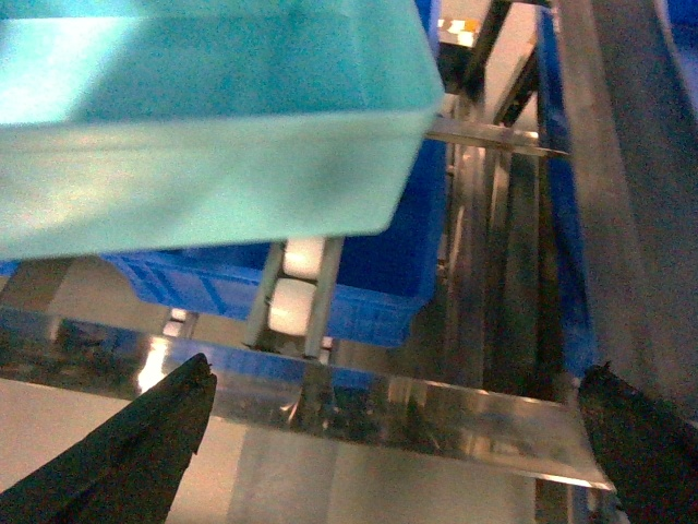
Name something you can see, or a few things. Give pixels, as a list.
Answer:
- blue bin (218,131)

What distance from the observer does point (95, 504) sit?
6.3cm

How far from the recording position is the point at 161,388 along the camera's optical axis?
8.4 cm

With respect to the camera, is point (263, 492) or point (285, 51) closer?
point (285, 51)

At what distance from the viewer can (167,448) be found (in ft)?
0.263

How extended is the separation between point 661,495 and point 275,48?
1.133ft

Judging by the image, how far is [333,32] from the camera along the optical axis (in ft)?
1.078

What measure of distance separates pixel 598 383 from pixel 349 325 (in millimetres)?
503

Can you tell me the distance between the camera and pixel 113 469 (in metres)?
0.066

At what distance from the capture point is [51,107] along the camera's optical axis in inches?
11.53

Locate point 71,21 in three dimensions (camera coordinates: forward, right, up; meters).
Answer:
(0.330, -0.216, 0.191)

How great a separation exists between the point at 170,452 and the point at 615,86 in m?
0.389

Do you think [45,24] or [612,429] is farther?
[45,24]

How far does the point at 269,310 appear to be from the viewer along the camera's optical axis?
9.82 inches

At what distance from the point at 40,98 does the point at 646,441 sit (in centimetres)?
37.5

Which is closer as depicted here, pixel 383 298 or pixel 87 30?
pixel 87 30

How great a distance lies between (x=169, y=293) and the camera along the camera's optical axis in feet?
2.011

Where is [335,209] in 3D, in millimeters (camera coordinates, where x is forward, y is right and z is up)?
(224, -11, 33)
